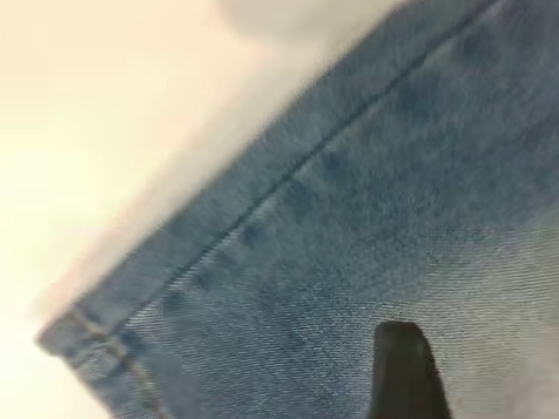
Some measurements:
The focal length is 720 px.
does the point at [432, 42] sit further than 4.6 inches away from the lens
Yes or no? yes
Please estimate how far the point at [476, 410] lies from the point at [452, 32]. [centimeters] 12.4 centimeters
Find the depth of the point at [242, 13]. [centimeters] 23.3 centimeters
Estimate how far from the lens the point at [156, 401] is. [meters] 0.251 meters
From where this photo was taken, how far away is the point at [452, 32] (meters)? 0.225 meters
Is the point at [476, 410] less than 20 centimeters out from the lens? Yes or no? no
